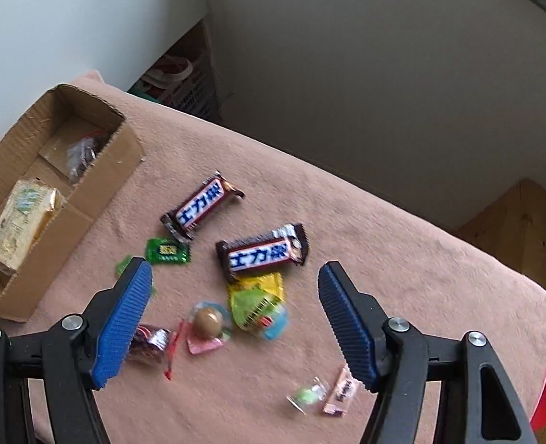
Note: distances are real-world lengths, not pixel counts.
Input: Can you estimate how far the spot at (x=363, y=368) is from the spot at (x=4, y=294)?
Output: 28.9 cm.
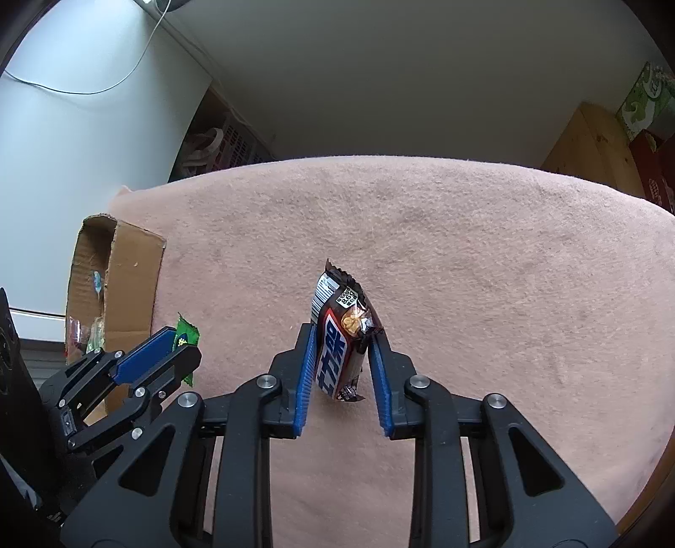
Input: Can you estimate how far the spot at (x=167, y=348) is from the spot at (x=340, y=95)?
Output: 67.5 cm.
